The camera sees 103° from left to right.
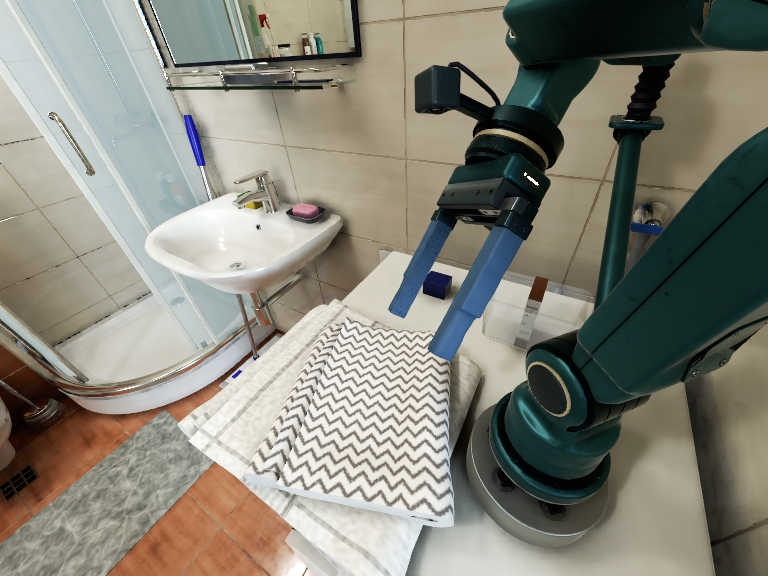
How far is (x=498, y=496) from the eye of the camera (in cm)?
32.8

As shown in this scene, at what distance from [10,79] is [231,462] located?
45.28 inches

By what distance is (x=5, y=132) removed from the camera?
127.2 cm

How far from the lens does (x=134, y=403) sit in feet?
4.54

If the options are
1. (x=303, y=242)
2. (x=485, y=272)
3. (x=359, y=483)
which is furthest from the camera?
(x=303, y=242)

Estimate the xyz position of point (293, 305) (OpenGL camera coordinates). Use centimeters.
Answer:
(-45.6, -8.8, -153.6)

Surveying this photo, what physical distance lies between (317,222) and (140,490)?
1.24 metres

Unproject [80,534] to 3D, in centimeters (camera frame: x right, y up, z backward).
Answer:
(-106.8, -86.7, -107.2)

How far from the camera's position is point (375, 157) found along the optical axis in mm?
814

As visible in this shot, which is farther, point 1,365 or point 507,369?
point 1,365

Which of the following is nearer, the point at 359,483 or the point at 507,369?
the point at 359,483

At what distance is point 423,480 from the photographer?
0.32 meters

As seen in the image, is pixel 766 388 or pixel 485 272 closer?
pixel 485 272

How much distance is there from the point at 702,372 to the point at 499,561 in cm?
29.1

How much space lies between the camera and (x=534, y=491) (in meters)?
0.29

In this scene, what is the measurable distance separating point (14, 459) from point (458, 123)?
2145mm

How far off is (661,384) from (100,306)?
92.25 inches

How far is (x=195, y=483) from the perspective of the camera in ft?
3.88

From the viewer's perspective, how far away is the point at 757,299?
0.391ft

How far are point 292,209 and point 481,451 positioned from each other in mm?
900

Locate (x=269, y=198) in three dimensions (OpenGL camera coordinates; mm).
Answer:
(-386, 302, -1028)

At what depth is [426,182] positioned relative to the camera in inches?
30.63

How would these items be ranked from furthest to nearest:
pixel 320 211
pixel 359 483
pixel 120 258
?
1. pixel 120 258
2. pixel 320 211
3. pixel 359 483
